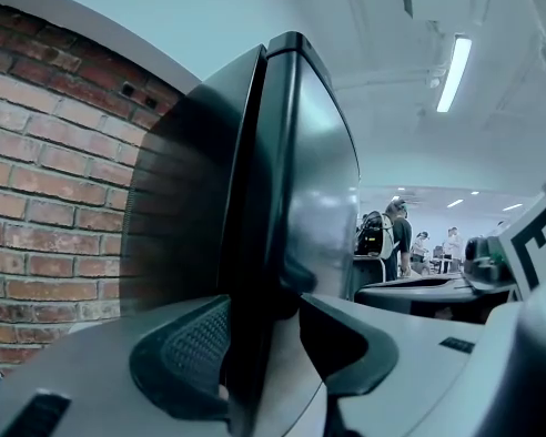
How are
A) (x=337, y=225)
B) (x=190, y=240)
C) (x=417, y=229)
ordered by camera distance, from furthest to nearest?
(x=417, y=229), (x=337, y=225), (x=190, y=240)

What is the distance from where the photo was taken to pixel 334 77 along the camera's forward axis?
1491 mm

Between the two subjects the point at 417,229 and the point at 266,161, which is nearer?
the point at 266,161

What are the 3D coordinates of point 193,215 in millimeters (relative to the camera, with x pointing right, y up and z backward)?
(-59, 2, -117)

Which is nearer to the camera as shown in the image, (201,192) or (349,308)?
(349,308)

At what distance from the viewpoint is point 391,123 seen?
2268mm

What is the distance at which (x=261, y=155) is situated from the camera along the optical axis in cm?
9.9

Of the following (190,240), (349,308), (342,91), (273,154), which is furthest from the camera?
(342,91)

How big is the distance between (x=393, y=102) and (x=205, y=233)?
3.000 m

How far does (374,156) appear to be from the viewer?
2.771 meters

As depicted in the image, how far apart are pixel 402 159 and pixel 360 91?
1.636m

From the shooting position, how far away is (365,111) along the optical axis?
218.0 cm

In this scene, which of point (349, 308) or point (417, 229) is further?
point (417, 229)

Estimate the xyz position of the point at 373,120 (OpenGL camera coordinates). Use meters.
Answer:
(1.698, 1.619, -2.326)

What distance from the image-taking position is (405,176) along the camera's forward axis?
256.4cm

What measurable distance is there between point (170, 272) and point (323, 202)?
139mm

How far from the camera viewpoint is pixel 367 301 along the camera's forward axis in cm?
12.9

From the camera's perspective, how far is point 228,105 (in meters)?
0.114

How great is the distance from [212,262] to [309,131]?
0.366 ft

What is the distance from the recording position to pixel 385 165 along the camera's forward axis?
269.5cm

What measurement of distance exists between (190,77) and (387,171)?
3352 millimetres

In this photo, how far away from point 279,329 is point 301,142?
0.120 m

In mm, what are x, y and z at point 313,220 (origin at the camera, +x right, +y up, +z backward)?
(29, -1, -118)
